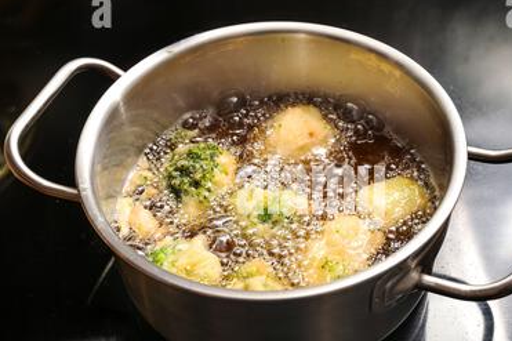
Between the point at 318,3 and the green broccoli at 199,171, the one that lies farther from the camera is the point at 318,3.
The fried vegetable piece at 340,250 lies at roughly 53.2cm from the camera.
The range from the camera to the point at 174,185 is 56.0cm.
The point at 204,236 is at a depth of 54.1cm.
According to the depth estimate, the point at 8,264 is 59.2cm from the camera.
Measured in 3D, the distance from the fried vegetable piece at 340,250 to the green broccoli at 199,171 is 8.9cm.
